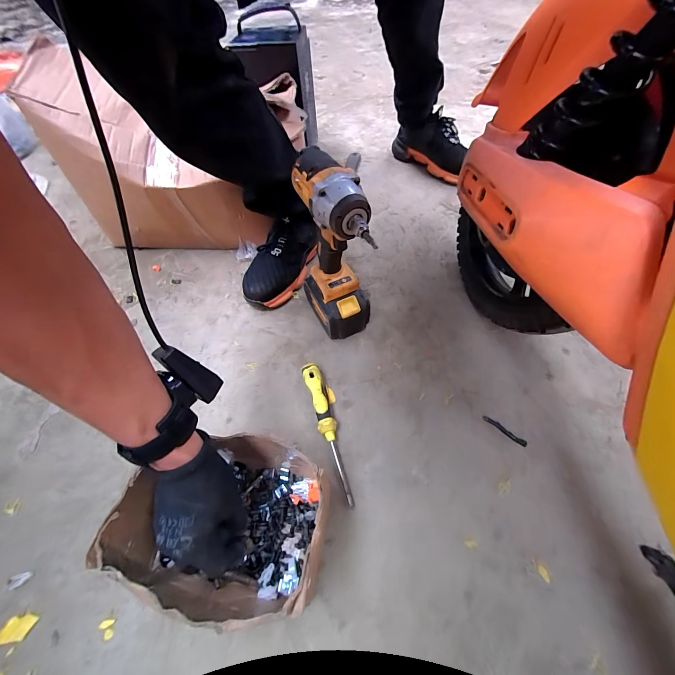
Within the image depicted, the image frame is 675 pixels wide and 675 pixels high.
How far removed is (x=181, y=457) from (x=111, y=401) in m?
0.081

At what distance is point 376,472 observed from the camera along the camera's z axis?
1.291ft

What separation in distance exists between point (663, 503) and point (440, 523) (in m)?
0.226

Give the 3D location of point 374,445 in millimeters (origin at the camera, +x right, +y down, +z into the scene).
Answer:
(52, 153, 416)

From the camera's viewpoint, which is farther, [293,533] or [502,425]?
[502,425]

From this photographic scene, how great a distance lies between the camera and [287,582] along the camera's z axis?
327 mm

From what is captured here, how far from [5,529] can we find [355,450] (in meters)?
0.460

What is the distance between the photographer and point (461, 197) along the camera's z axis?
0.387m

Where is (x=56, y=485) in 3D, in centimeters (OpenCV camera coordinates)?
(-38.3, 20.3, 40.1)

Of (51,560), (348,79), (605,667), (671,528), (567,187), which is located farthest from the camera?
(348,79)

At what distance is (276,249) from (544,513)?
55.9cm

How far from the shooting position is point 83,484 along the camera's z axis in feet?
1.265

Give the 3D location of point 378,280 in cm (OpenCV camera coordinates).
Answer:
(8.3, -11.5, 59.5)

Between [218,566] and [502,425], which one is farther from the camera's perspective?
[502,425]

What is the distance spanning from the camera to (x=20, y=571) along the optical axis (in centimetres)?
34.9

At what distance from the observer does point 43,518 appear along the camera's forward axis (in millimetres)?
379

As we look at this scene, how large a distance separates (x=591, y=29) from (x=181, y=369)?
488mm

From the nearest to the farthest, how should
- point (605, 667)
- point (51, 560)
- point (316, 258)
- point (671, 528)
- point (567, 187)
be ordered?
1. point (671, 528)
2. point (567, 187)
3. point (605, 667)
4. point (51, 560)
5. point (316, 258)

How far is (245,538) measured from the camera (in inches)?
13.92

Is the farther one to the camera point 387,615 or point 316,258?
point 316,258

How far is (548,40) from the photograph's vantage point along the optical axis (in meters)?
0.301

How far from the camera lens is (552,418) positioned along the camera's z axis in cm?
42.1

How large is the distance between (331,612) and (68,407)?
32.9 centimetres
